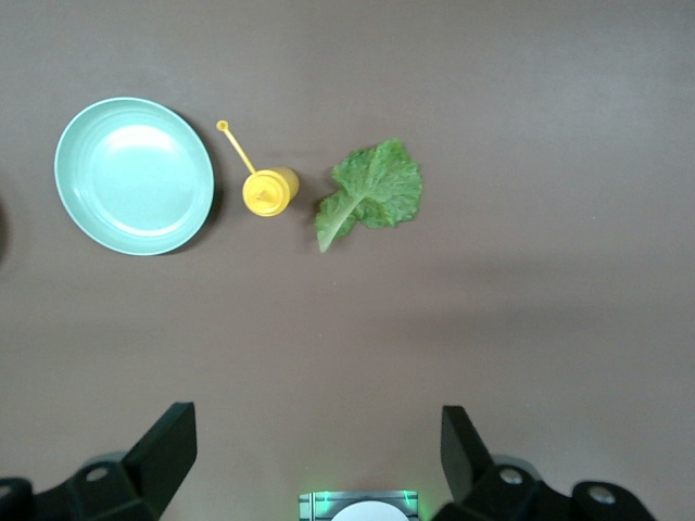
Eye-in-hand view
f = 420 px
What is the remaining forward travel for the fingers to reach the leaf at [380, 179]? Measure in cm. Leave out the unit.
40.3
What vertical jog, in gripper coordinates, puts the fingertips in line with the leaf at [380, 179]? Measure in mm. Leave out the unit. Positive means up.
+122
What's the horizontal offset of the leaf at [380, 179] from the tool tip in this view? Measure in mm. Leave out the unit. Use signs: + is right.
+54
